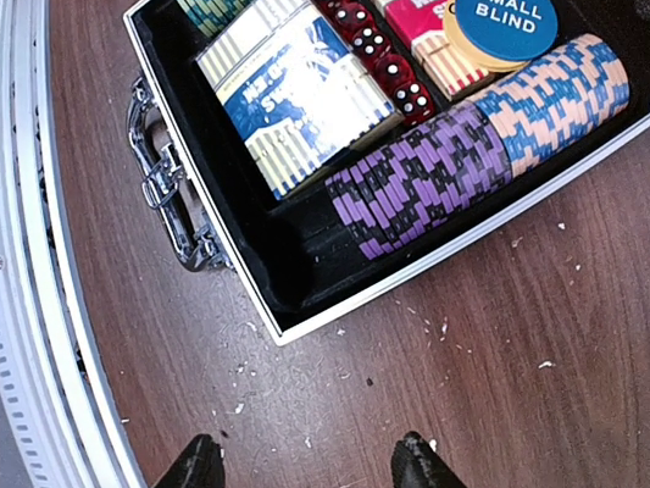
shift to point the fingers at the blue round button seen at (506, 15):
right by 89 mm; up by 115 mm
the case handle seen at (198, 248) left/right from fingers:
left by 53 mm
